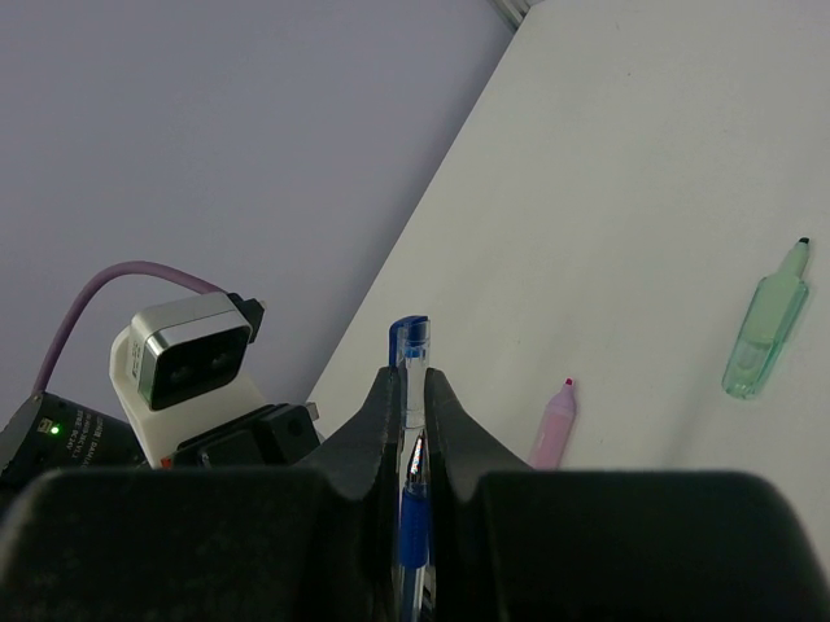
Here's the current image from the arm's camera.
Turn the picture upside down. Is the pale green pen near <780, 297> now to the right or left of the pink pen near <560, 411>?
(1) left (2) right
(1)

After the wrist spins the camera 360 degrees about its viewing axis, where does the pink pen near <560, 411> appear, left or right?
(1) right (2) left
(1)

